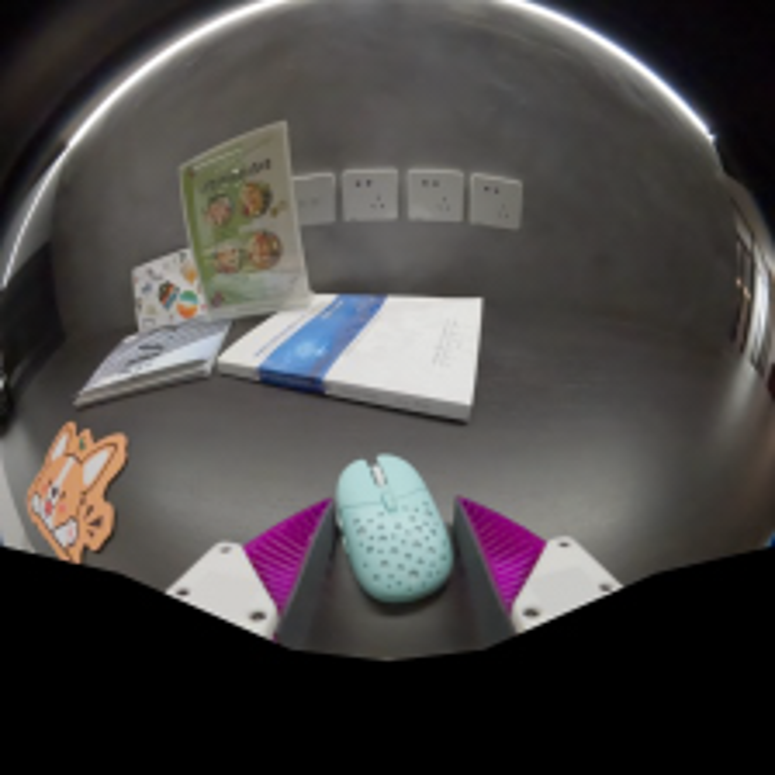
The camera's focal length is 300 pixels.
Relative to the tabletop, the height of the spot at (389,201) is 7.0 inches.
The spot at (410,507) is 1.5 inches above the tabletop.
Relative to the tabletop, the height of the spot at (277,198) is 7.9 inches.
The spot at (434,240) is 4.4 inches above the tabletop.
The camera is 7.3 inches above the tabletop.
